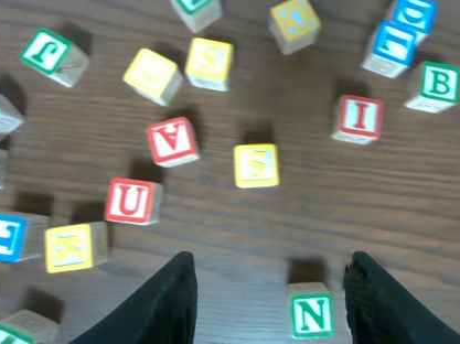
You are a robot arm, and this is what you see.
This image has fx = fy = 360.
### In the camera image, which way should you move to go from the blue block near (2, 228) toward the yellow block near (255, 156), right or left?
Right.

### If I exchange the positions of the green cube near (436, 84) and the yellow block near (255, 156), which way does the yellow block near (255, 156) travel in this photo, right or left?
Right.

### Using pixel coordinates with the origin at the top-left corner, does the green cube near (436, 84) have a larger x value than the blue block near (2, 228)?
Yes.

